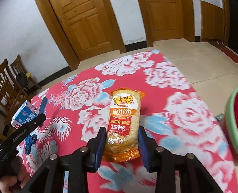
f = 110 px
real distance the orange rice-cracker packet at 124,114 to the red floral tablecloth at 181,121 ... 101 mm
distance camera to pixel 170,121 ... 154 mm
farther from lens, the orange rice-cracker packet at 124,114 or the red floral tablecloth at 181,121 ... the red floral tablecloth
